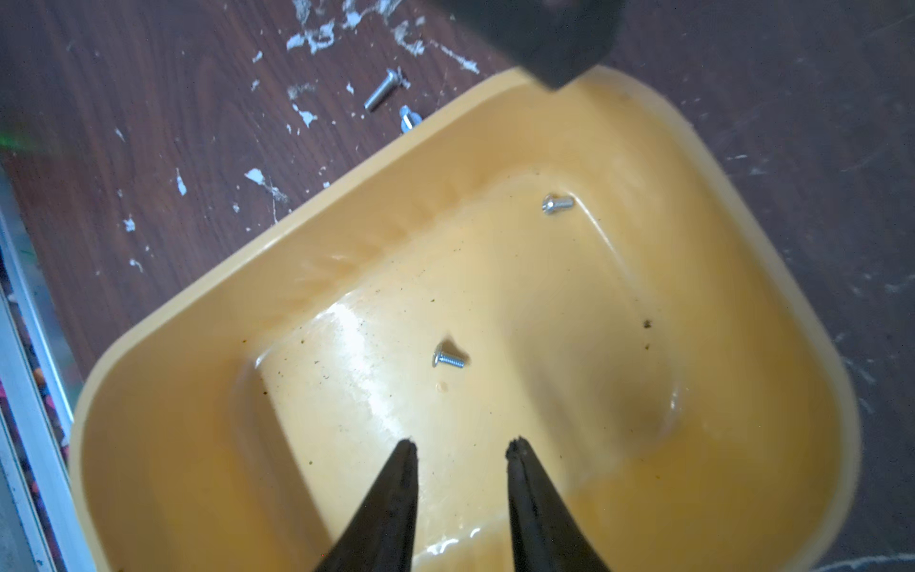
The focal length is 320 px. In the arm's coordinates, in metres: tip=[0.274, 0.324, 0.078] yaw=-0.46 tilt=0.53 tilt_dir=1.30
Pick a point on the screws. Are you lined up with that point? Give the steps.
Screws: at (450, 359)
Going straight down, the gripper lands at: (473, 394)
Gap right in the picture ≈ -0.012 m
Gap up in the picture ≈ 0.017 m
Picture right, in the arm's axes = (cos(yaw), sin(yaw)) = (cos(-0.46), sin(-0.46)) = (0.896, -0.444)
Picture up, in the arm's axes = (-sin(yaw), cos(yaw)) = (0.444, 0.896)
Move = gap right · picture right + gap up · picture up = -0.012 · (0.896, -0.444) + 0.017 · (0.444, 0.896) = (-0.003, 0.021) m
Goal = tip + move = (0.274, 0.324) + (-0.003, 0.021) = (0.271, 0.345) m
Distance to move = √((-0.003)² + 0.021²) = 0.021 m
Lined up (within 0.02 m)? 0.021 ≥ 0.02, so no
